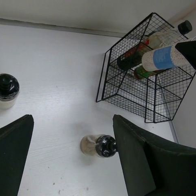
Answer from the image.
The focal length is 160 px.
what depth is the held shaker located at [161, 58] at 16.1 inches.
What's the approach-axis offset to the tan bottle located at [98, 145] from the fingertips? 3.5 inches.
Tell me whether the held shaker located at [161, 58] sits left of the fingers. No.
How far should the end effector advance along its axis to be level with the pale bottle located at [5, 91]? 5.7 inches.
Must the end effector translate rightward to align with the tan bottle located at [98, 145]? Yes.
